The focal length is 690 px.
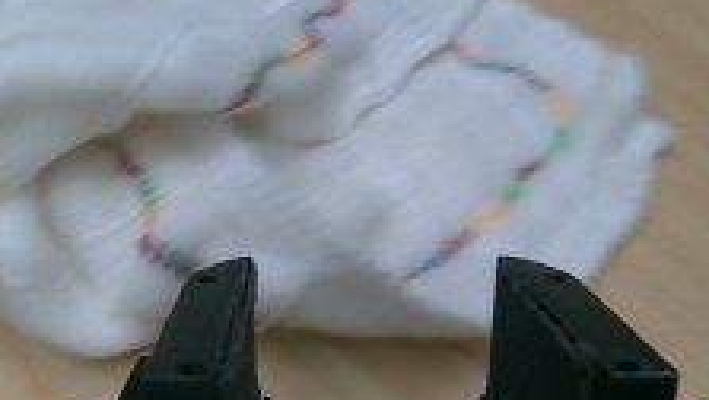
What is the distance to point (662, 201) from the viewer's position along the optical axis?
0.18 m

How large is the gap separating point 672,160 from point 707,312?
0.05 meters

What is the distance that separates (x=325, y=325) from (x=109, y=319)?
48mm

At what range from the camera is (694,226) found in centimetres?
18.0

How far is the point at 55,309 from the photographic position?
138 mm

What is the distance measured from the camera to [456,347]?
0.495ft

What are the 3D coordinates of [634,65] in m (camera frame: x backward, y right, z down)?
(-0.211, 0.082, -0.039)

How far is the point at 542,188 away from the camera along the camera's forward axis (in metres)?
0.18

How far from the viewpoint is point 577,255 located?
17.1 cm

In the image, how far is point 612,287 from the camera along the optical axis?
0.548ft

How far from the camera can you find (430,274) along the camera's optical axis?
0.16 metres

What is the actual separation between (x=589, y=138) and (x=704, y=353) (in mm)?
63

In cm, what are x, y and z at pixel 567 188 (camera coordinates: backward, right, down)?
(-18.2, 5.4, -0.2)

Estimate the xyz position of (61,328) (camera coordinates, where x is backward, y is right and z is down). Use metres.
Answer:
(-0.138, -0.060, 0.027)

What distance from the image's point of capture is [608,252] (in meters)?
0.17
